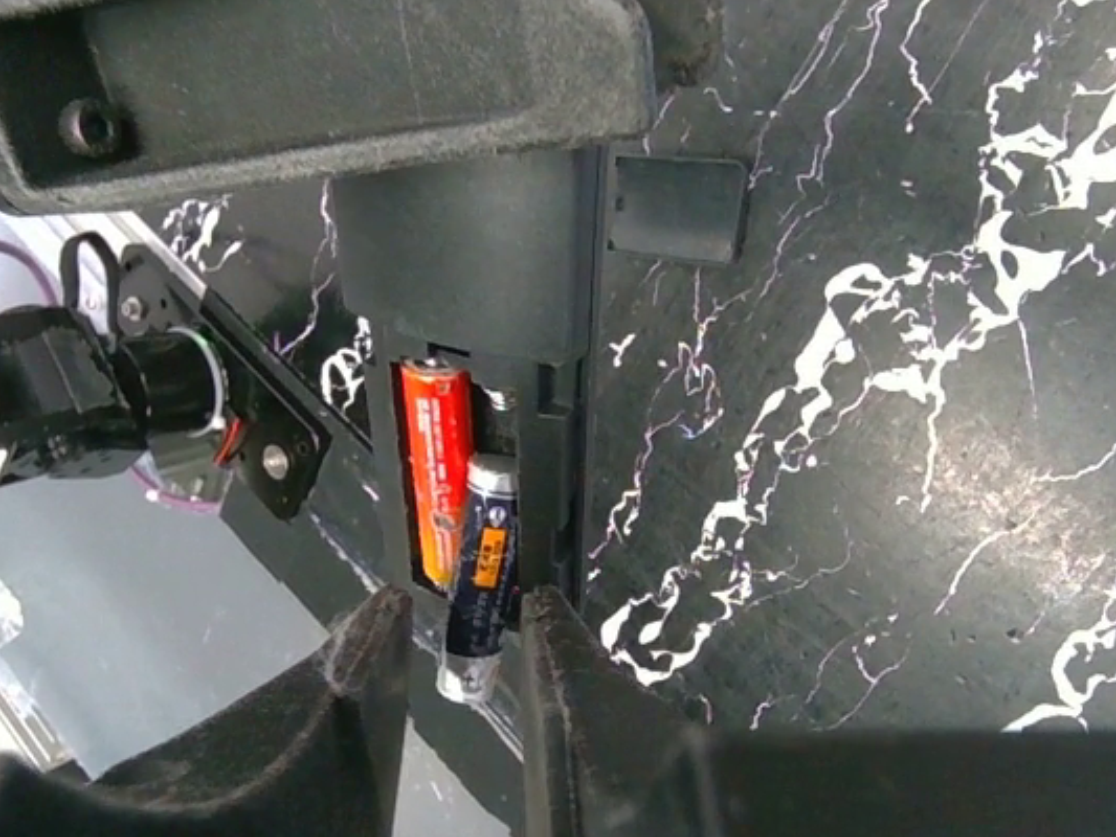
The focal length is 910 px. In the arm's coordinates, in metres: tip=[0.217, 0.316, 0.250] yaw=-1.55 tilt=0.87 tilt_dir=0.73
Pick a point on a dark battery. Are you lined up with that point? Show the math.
Dark battery: at (484, 584)
Where the gripper would land if it went straight down: (465, 604)
Error right in the image ≈ 0.003 m
Error up in the image ≈ 0.004 m
Image right, in the arm's axes = (cos(yaw), sin(yaw)) = (cos(-1.55), sin(-1.55)) = (0.021, -1.000)
Image up, in the arm's axes = (-sin(yaw), cos(yaw)) = (1.000, 0.021)
Move = error right × image right + error up × image up = 0.003 × (0.021, -1.000) + 0.004 × (1.000, 0.021) = (0.004, -0.003) m
Target = tip + move = (0.217, 0.316) + (0.004, -0.003) = (0.221, 0.313) m
Length of the move = √(0.004² + (-0.003)²) = 0.005 m
Lined up (within 0.02 m)? 0.005 < 0.02, so yes
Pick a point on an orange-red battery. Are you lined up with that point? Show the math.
Orange-red battery: at (436, 386)
Where the gripper would land if it went straight down: (465, 604)
Error right in the image ≈ 0.002 m
Error up in the image ≈ 0.037 m
Image right, in the arm's axes = (cos(yaw), sin(yaw)) = (cos(-1.55), sin(-1.55)) = (0.021, -1.000)
Image up, in the arm's axes = (-sin(yaw), cos(yaw)) = (1.000, 0.021)
Move = error right × image right + error up × image up = 0.002 × (0.021, -1.000) + 0.037 × (1.000, 0.021) = (0.037, -0.001) m
Target = tip + move = (0.217, 0.316) + (0.037, -0.001) = (0.254, 0.315) m
Length of the move = √(0.037² + (-0.001)²) = 0.037 m
Lined up (within 0.02 m)? 0.037 ≥ 0.02, so no
